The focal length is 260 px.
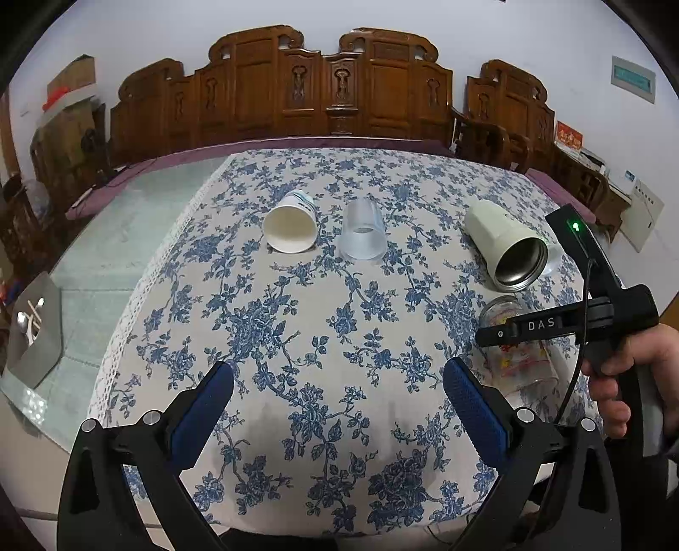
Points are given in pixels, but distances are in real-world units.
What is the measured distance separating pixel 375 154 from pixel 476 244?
0.43 meters

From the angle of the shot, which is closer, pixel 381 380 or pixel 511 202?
pixel 381 380

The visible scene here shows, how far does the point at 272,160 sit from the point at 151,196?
32.7 cm

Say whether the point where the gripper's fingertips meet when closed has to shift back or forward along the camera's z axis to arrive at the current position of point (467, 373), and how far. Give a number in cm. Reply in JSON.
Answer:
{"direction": "back", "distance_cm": 3.5}

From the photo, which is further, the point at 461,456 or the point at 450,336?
the point at 450,336

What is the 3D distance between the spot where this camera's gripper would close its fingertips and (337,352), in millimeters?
120

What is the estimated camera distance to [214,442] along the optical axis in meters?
0.18

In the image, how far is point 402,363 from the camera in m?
0.24

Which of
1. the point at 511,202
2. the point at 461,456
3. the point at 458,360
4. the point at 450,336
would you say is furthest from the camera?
the point at 511,202

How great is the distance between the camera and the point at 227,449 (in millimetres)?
175

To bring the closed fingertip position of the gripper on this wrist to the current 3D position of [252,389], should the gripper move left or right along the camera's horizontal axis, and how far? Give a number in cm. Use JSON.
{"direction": "left", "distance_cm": 7.8}

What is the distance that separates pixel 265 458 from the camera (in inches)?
6.85

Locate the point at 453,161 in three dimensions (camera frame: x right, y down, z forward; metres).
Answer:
(0.345, -0.383, 0.671)

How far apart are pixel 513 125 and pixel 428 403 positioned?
5.581ft

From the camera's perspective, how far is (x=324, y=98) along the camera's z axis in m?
1.07

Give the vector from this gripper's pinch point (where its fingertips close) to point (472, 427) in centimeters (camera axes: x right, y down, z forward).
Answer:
(5.2, 2.0, -4.9)

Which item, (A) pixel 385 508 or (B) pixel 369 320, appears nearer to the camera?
(A) pixel 385 508

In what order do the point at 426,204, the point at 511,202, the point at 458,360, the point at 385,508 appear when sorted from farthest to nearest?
the point at 511,202 > the point at 426,204 > the point at 385,508 > the point at 458,360

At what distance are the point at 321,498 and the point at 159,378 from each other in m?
0.19

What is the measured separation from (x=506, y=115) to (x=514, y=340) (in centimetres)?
162.8

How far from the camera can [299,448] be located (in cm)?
18.2

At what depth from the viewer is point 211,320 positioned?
0.872 ft

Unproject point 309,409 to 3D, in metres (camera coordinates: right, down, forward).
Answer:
(-0.026, 0.105, 0.207)

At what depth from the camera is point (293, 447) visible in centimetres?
18.3

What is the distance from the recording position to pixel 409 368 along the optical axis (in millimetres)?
235

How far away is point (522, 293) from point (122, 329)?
1.784ft

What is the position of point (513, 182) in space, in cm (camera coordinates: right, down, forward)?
(53.7, -32.7, 62.6)
